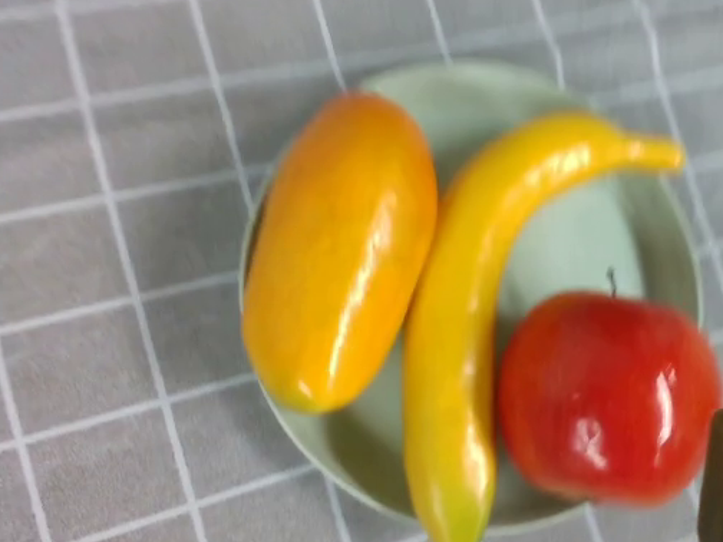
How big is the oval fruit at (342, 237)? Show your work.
Physical span: about 12.2 cm
Edges: (286, 406), (388, 100)
Span in the image = sqrt((388 - 286)^2 + (406 - 100)^2) = 323 px
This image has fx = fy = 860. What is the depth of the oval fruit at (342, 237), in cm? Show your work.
Depth = focal length * physical span / span in the image = 860 * 12.2 / 323 = 32.5 cm
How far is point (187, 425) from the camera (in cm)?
34.2
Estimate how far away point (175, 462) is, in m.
0.338
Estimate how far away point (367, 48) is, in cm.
39.2
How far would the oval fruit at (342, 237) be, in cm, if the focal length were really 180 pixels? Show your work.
Depth = focal length * physical span / span in the image = 180 * 12.2 / 323 = 6.8 cm
